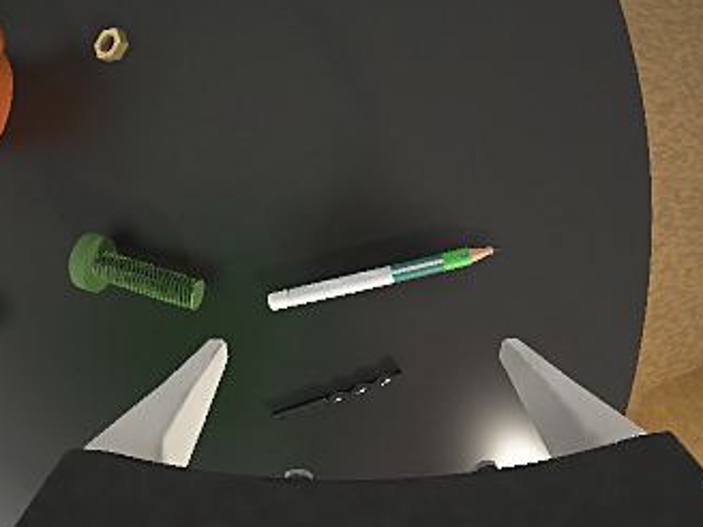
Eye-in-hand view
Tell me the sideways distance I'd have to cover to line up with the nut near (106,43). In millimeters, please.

Around 136 millimeters to the left.

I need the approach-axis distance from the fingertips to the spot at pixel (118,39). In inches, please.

The spot at pixel (118,39): 2.3 inches.

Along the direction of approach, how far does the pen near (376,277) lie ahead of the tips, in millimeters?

About 45 millimeters along the axis.

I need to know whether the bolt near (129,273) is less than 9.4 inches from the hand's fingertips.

yes

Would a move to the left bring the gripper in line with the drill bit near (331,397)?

yes

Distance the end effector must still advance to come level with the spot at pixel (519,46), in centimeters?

About 5.7 centimeters, forward only.

